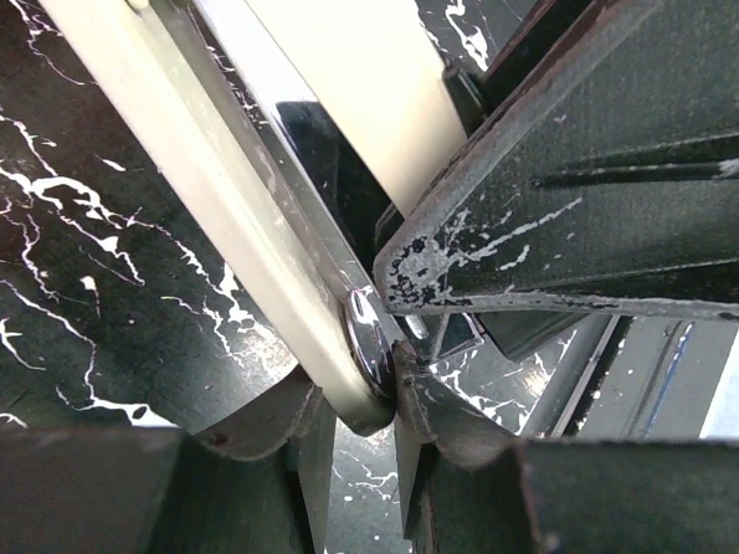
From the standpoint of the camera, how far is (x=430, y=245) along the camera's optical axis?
84 millimetres

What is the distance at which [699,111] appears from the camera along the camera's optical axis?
0.220ft

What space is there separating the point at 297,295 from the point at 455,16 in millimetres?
329

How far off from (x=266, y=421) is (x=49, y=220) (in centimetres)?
19.8

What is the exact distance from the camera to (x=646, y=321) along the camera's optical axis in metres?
0.401

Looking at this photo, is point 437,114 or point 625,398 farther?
point 625,398

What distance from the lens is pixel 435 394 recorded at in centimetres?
9.9

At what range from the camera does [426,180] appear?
0.305 feet

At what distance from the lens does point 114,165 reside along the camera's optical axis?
23.9 cm

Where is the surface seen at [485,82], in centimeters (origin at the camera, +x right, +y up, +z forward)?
(2.5, 4.1, 10.3)

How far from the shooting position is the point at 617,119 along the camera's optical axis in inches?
2.73

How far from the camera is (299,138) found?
0.092 metres

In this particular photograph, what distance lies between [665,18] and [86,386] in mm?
246

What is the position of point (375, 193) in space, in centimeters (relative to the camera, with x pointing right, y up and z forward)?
(0.1, 1.8, 10.2)

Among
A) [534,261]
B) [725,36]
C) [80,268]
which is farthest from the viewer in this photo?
[80,268]

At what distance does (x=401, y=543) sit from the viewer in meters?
0.280

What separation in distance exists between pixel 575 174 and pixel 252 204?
56 millimetres

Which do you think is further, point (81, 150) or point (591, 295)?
point (81, 150)

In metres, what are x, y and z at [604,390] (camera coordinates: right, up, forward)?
(0.181, -0.088, 0.369)

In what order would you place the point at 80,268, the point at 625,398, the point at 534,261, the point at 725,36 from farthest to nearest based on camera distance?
the point at 625,398
the point at 80,268
the point at 534,261
the point at 725,36

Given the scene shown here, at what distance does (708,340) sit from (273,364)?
1.302 feet

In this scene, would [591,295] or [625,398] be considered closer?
[591,295]
